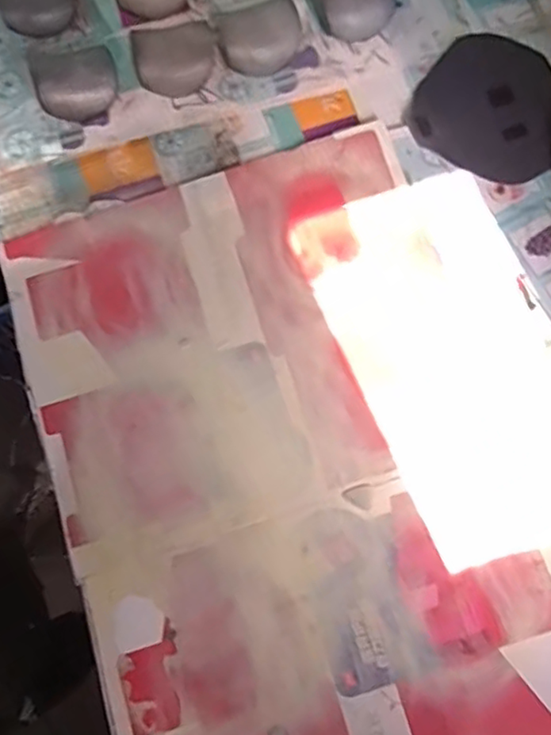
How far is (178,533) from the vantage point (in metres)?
0.634

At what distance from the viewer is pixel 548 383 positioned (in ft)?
2.187

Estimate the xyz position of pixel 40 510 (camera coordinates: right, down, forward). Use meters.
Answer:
(-0.502, 0.308, 1.356)

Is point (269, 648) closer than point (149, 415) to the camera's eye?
Yes

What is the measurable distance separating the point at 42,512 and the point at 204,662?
878 mm

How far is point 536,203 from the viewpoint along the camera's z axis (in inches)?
28.52

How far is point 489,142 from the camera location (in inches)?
29.35

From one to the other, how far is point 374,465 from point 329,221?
0.926 feet

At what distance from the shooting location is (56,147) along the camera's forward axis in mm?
778

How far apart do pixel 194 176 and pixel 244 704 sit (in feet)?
1.875

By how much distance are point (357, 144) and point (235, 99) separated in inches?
6.34

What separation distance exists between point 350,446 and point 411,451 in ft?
0.221

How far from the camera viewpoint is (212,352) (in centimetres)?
68.4

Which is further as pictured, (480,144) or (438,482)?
(480,144)

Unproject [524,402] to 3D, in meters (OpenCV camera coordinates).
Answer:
(0.270, 0.038, 0.665)

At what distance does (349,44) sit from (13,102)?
0.411m

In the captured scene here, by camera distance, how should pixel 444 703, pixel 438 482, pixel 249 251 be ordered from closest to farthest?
pixel 444 703 → pixel 438 482 → pixel 249 251

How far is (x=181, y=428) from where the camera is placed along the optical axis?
0.663m

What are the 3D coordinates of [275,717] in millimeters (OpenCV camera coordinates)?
(0, 331, 574)

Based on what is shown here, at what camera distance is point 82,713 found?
1.391 m

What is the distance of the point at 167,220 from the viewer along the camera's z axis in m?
0.736

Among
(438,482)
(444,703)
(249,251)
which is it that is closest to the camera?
(444,703)

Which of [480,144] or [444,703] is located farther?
[480,144]
